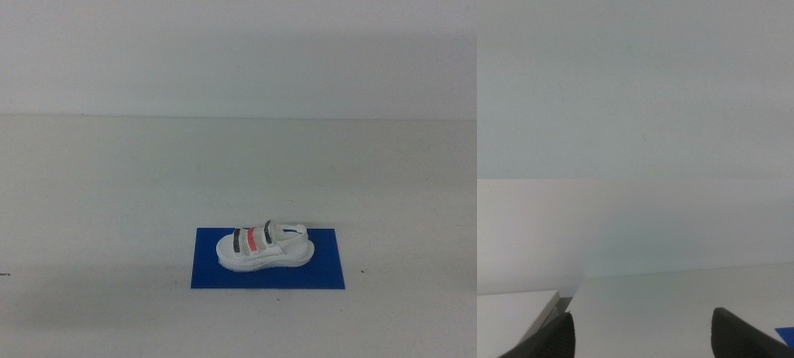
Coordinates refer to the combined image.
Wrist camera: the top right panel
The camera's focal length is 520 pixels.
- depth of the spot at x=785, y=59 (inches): 19.7
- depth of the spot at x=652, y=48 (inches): 19.5
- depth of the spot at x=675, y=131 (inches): 16.4
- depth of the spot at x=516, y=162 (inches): 14.8
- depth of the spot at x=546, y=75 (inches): 17.9
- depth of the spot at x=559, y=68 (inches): 18.2
